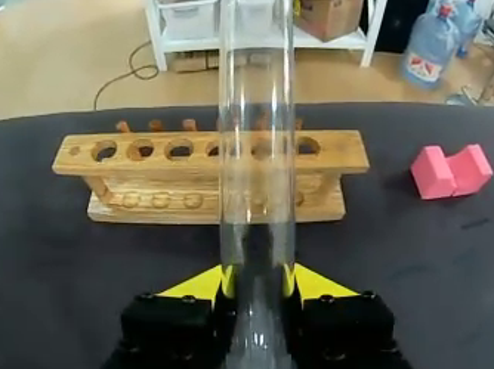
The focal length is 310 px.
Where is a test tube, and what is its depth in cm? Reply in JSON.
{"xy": [255, 102], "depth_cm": 9.7}
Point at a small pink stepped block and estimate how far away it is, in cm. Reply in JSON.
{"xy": [456, 176], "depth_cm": 29.5}
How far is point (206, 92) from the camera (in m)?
1.527
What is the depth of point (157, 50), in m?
1.526
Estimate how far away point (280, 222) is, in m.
0.095
